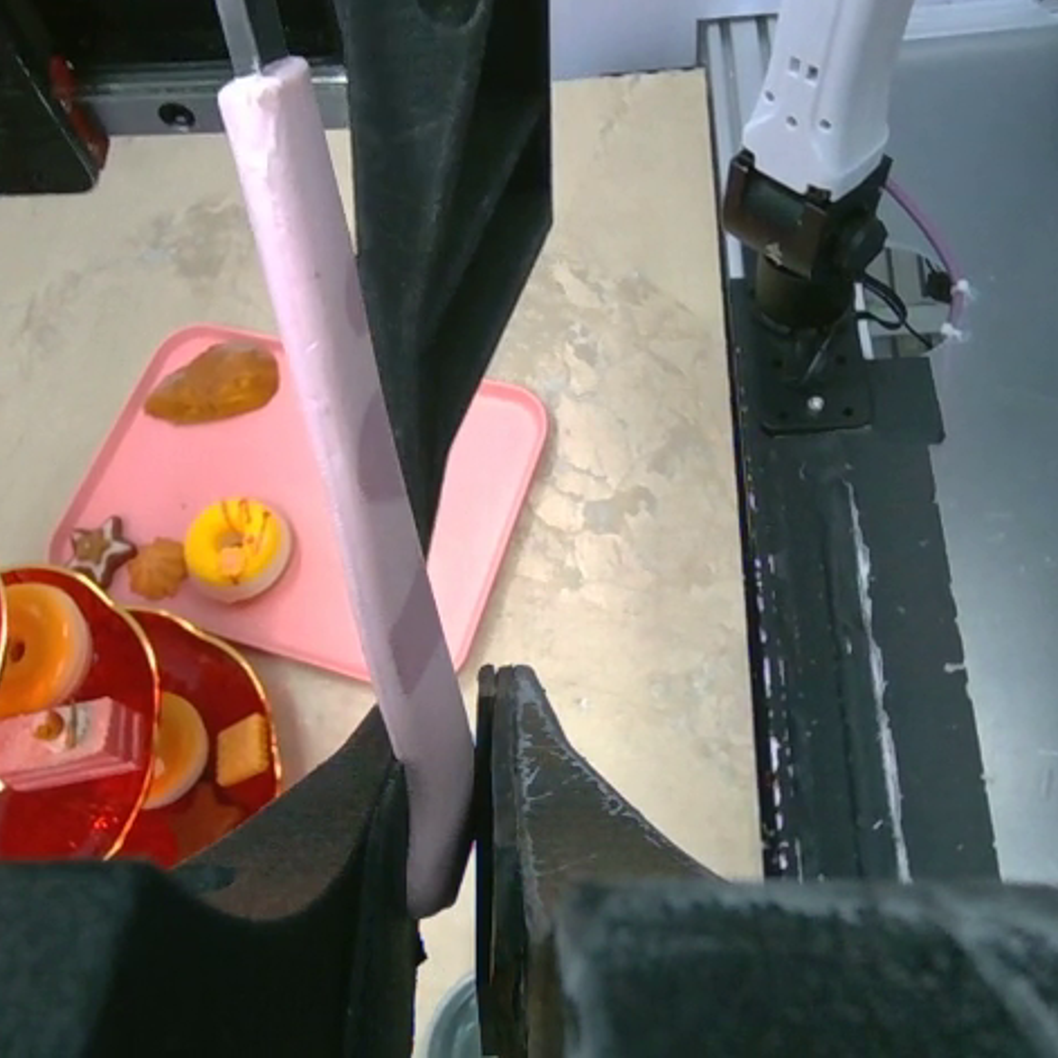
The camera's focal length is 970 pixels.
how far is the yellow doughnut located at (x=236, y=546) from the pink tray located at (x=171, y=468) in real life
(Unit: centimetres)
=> Around 10.3 centimetres, point to point.
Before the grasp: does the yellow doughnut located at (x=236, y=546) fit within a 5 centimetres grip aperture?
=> no
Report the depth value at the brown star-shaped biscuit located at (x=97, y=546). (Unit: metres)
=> Looks like 0.645 metres.
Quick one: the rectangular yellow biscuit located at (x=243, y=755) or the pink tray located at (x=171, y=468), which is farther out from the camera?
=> It would be the pink tray.
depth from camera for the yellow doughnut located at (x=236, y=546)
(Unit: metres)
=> Looks like 0.616 metres.
